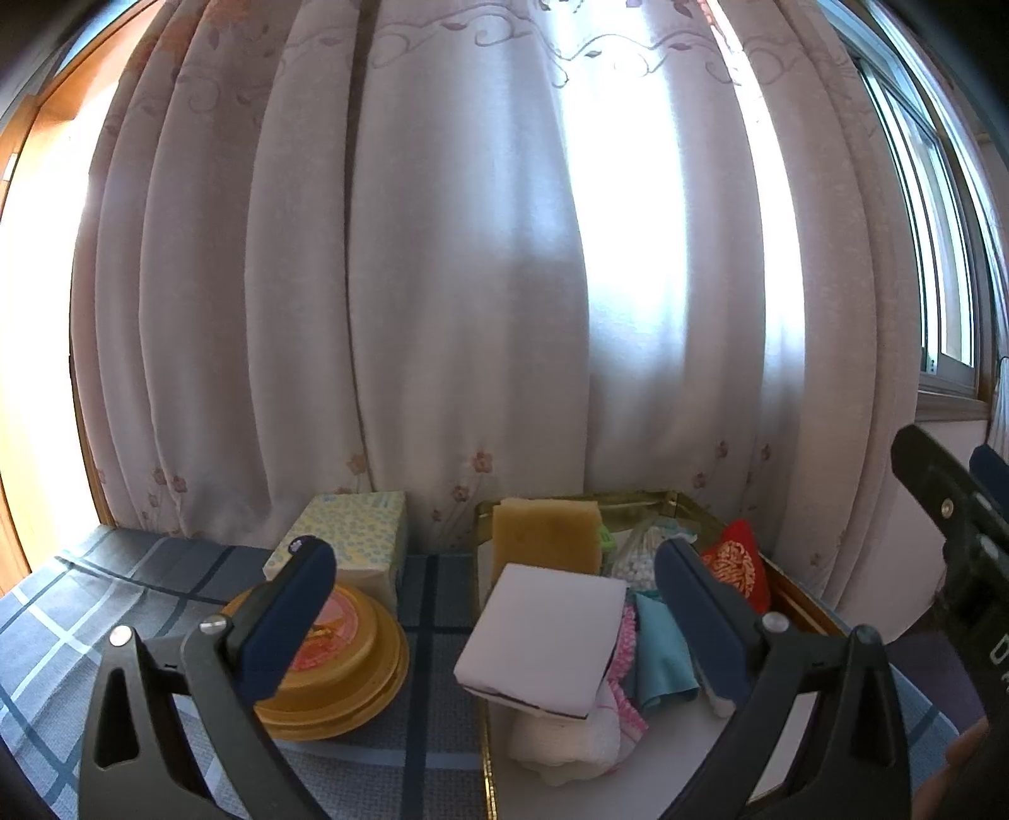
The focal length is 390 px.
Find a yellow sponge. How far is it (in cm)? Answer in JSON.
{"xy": [552, 533], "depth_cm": 21.2}
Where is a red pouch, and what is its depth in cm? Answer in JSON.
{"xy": [733, 562], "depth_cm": 21.3}
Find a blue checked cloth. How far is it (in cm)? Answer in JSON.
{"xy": [436, 750], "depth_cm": 14.4}
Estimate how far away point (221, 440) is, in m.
0.29
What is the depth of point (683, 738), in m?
0.13
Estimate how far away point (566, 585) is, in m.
0.14
